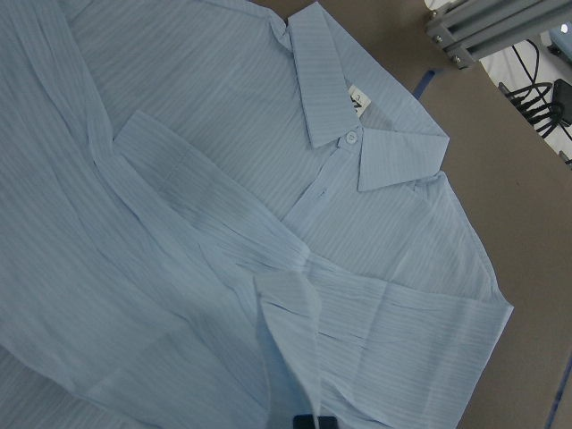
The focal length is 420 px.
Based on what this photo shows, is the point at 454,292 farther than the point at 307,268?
Yes

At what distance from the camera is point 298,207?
0.377 m

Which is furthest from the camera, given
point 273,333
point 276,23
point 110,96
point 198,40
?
point 276,23

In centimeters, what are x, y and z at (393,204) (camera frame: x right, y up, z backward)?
(10.9, 1.3, -42.3)

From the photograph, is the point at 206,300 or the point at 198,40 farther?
the point at 198,40

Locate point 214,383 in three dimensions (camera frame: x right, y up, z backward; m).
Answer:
(-0.053, -0.123, -0.306)

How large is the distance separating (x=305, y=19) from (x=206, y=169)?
0.169 meters

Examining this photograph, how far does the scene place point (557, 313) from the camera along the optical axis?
534 millimetres

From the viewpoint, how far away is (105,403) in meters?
0.282

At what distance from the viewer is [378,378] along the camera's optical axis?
40.5 centimetres

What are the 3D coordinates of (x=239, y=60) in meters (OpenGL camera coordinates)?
(-0.041, 0.134, -0.357)

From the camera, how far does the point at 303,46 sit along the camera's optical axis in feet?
1.244

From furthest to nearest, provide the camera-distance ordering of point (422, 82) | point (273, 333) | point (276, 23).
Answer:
point (422, 82), point (276, 23), point (273, 333)

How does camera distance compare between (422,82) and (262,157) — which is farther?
(422,82)

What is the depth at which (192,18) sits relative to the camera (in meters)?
0.341

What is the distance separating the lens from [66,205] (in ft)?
0.955

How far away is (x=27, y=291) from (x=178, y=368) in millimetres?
114

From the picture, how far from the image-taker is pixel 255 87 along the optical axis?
1.190ft

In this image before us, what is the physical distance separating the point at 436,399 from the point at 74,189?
1.283ft

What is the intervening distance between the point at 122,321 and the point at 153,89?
0.177 m

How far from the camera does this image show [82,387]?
27.7cm

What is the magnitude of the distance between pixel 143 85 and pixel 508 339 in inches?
18.93

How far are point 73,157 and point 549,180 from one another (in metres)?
0.545
